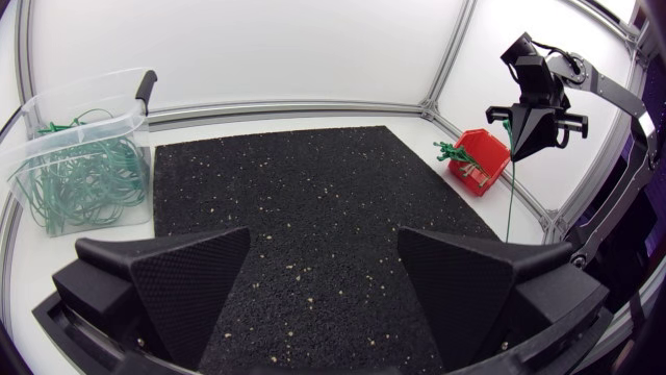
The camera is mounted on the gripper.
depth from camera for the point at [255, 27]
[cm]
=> Depth: 44.5 cm.
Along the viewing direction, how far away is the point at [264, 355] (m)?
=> Its depth is about 0.181 m.
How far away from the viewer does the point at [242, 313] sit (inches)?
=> I'd say 8.4 in.
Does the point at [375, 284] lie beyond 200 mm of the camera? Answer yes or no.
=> Yes
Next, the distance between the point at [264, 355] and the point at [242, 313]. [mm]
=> Estimated: 54 mm.
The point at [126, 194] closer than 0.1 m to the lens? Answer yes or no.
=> No
